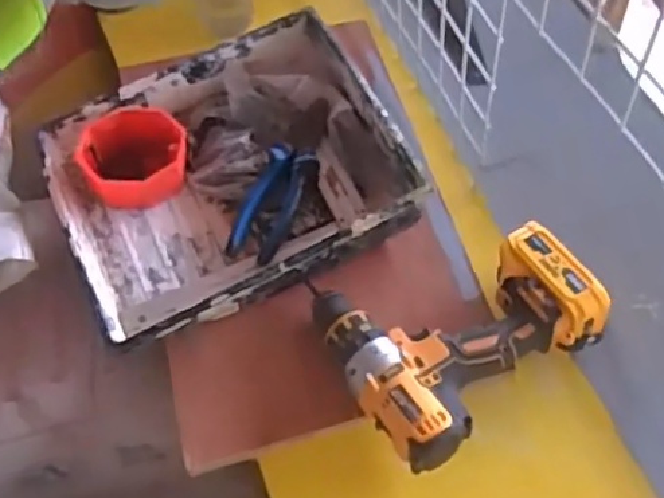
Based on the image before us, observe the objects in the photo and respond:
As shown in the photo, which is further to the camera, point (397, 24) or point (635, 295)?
point (397, 24)

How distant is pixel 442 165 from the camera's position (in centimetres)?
89.8

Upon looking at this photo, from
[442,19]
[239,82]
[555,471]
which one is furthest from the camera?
[239,82]

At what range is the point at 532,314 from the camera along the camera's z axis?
0.704 metres

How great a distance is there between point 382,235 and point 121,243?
10.28 inches

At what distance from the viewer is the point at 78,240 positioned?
0.792 metres

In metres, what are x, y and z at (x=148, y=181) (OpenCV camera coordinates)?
(-0.181, -0.067, 0.813)

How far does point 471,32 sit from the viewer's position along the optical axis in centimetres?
74.8

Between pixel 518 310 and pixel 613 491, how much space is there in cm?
17.8

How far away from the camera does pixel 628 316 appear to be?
78.6 centimetres

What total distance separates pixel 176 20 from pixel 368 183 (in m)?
0.358

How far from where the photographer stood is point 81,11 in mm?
1041

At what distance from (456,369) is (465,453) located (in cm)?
8.8

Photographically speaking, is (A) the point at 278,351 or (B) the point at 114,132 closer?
(A) the point at 278,351

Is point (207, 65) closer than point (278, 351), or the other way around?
point (278, 351)

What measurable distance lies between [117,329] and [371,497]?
10.63 inches

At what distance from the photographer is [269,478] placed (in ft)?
2.336

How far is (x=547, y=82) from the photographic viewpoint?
79.0cm

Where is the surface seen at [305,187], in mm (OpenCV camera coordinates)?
(-26, -64, 827)

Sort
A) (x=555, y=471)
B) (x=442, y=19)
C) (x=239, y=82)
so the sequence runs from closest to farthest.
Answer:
(x=555, y=471)
(x=442, y=19)
(x=239, y=82)

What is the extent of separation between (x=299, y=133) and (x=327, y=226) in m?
0.118

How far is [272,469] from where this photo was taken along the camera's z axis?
0.713 m

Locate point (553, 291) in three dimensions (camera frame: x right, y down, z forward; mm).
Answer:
(197, 39, 704)
